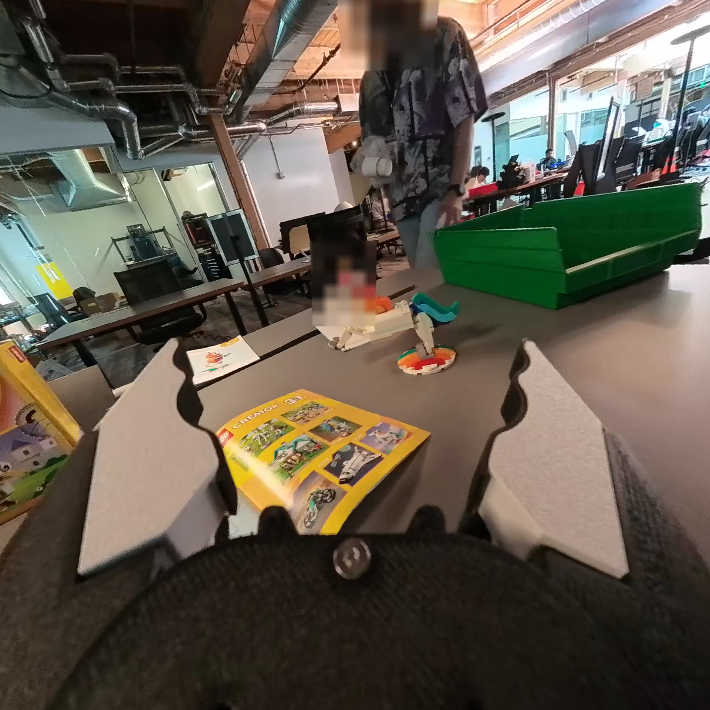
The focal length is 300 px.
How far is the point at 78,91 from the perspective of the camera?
322.5 centimetres

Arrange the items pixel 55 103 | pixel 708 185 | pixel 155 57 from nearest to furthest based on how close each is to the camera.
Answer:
pixel 708 185 → pixel 55 103 → pixel 155 57

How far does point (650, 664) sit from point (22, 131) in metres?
5.454

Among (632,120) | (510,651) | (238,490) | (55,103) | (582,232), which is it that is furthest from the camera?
(632,120)

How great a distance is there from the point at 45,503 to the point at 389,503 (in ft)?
0.549

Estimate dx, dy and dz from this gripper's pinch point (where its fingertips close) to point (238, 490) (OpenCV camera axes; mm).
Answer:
(-89, 118, 75)

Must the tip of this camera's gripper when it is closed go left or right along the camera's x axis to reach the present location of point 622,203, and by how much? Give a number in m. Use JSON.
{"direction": "right", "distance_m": 0.390}

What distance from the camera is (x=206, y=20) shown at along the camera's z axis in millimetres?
3062

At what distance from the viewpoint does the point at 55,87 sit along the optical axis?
3168 millimetres

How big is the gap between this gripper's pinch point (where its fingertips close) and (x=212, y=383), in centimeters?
35.3

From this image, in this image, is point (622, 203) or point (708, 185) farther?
point (708, 185)

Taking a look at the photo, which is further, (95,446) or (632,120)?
(632,120)

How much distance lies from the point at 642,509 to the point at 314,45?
5.785 m

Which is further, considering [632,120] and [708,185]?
[632,120]

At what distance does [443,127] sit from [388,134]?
0.211m

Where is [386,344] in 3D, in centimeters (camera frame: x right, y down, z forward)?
(4.3, -1.4, 40.9)

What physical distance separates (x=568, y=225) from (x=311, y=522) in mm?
616

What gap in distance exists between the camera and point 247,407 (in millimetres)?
342

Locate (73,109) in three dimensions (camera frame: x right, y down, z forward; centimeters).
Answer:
(-316.1, -275.5, 334.0)

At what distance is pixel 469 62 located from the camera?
1.043 meters

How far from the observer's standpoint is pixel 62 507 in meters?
0.061

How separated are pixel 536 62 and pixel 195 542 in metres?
7.109

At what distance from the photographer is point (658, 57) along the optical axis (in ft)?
13.704

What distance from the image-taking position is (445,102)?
3.606 ft

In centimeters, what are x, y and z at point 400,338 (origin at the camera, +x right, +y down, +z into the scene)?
(6.3, -2.4, 41.7)

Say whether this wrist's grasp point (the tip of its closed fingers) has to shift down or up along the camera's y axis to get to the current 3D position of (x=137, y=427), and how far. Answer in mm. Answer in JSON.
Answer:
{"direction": "down", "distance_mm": 34}

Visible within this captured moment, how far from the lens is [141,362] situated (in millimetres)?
3502
